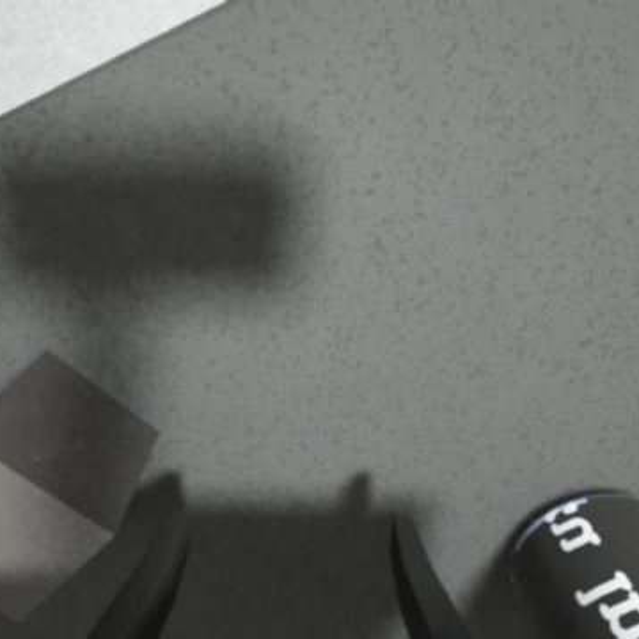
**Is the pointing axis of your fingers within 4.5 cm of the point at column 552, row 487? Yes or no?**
No

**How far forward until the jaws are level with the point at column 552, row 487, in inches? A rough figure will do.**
1 in

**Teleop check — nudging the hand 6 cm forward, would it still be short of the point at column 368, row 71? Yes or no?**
No

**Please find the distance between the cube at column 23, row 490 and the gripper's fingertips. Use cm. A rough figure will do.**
6 cm

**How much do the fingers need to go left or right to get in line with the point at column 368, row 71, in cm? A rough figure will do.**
2 cm to the right

